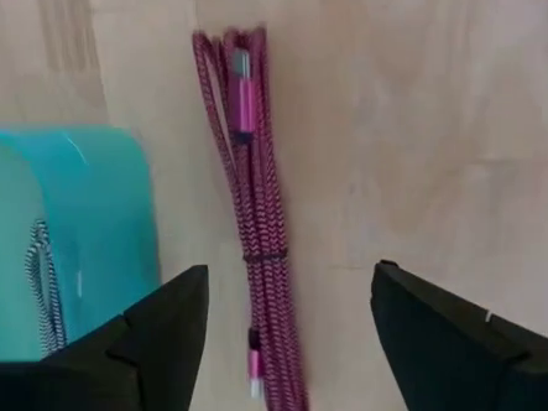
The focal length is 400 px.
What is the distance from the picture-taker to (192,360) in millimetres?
86

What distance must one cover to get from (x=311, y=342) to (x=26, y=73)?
0.584ft

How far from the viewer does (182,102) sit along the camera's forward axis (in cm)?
16.3

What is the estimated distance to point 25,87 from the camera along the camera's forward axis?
17.9cm

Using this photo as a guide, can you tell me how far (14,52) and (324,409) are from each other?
0.218 meters

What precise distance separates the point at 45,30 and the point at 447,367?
19.3cm

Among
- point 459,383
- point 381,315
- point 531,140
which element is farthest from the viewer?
point 531,140

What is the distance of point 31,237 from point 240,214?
0.399 ft

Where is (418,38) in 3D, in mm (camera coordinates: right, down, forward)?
(48, -56, 138)

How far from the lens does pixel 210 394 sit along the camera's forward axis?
0.665 feet

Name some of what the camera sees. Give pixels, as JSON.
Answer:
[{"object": "magenta braided USB cable", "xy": [254, 220]}]

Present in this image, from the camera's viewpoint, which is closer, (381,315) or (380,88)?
(381,315)

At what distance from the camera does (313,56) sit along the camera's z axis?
0.147m

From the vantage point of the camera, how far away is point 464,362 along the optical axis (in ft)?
0.225

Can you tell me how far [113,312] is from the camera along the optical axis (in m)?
0.160

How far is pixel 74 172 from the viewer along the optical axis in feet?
0.428

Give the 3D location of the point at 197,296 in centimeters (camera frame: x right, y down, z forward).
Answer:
(-1.7, 2.0, 8.8)
